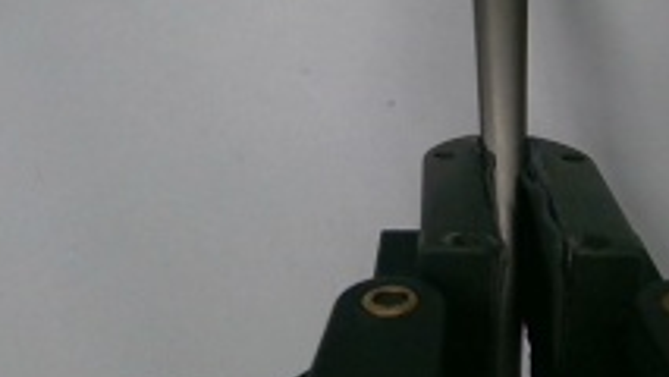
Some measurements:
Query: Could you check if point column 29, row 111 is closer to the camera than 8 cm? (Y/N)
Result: N.
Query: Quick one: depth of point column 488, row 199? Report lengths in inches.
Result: 3.2 in.
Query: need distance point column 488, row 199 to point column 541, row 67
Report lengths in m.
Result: 0.076 m.
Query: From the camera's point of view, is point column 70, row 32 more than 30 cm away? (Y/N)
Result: N.
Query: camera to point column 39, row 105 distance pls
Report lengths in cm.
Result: 17.8 cm.
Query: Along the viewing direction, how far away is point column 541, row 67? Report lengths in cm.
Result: 14.7 cm.
